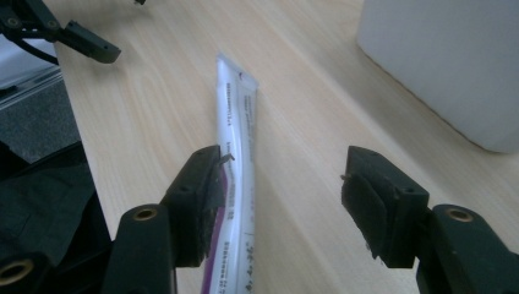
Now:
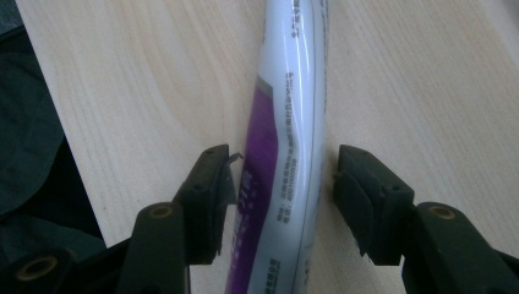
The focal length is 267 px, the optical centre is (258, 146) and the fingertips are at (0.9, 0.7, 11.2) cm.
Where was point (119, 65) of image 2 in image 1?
[137, 156]
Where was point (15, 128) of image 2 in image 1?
[42, 220]
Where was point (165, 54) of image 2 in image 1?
[165, 146]
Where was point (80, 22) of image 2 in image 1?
[115, 135]
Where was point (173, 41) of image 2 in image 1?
[170, 139]
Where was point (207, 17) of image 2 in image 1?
[189, 124]
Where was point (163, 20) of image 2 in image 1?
[164, 128]
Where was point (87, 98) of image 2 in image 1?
[116, 178]
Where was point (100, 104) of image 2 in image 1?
[124, 180]
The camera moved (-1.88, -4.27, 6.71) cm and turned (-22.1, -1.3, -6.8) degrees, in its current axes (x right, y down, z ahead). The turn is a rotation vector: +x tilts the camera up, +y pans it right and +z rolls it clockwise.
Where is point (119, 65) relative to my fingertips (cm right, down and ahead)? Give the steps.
In image 1: (137, 156)
Lens distortion: small
Corrected for the turn = (137, 156) rotated by (22.1, 1.3, 6.8) degrees = (142, 34)
Parallax in y = 34 - 65 = -31 px
Pixels from centre = 34 - 146 = -112 px
Depth = (focal length * move down - pixels from centre * move ahead) / parallax = (267 * (-4.27) - (-112) * 6.71) / (-31) = (-1140.09 - (-751.52)) / (-31) = -388.57 / (-31) = 12.5 cm
Right of the camera = (x - centre x) * depth / focal length = (119 - 258) * 12.5 / 267 = -6.5 cm
Down from the camera = (y - centre y) * depth / focal length = (65 - 146) * 12.5 / 267 = -3.8 cm
Offset = (right, down, depth) - fingertips = (-6.5, -3.8, 12.5) - (0.9, 0.7, 11.2) = (-7.4, -4.5, 1.3) cm
Between the fingers? no
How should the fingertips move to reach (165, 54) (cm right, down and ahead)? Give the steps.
In image 1: (165, 146)
Lens distortion: small
Corrected for the turn = (165, 146) rotated by (22.1, 1.3, 6.8) degrees = (171, 26)
Parallax in y = 26 - 54 = -28 px
Pixels from centre = 26 - 146 = -120 px
Depth = (focal length * move down - pixels from centre * move ahead) / parallax = (267 * (-4.27) - (-120) * 6.71) / (-28) = (-1140.09 - (-805.2)) / (-28) = -334.89 / (-28) = 12.0 cm
Right of the camera = (x - centre x) * depth / focal length = (165 - 258) * 12.0 / 267 = -4.2 cm
Down from the camera = (y - centre y) * depth / focal length = (54 - 146) * 12.0 / 267 = -4.1 cm
Offset = (right, down, depth) - fingertips = (-4.2, -4.1, 12.0) - (0.9, 0.7, 11.2) = (-5.1, -4.8, 0.8) cm
Between the fingers? no
